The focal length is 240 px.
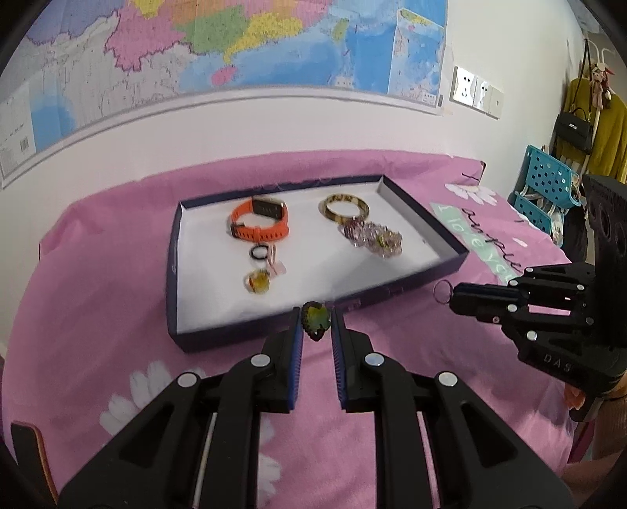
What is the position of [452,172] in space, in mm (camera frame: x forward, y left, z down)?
(501, -338, -196)

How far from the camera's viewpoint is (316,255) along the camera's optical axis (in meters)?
0.256

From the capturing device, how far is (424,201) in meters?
0.364

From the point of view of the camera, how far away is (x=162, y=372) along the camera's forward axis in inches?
5.65

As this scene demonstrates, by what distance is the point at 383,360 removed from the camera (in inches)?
3.10

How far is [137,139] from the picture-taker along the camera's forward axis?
25.8cm

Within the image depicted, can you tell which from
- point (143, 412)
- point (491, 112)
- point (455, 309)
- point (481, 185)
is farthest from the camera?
point (481, 185)

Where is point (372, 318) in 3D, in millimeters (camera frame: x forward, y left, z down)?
(203, -50, 58)

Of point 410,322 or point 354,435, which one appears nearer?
point 354,435

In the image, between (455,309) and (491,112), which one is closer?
(455,309)

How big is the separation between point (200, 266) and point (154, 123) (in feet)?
0.774

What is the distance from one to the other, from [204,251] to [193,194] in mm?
139

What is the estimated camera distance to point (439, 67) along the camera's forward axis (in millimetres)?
338

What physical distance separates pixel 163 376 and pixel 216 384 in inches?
4.58

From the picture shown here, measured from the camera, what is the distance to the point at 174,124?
0.273 m

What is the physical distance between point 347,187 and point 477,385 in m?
0.305

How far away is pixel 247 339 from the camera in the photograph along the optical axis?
0.577ft
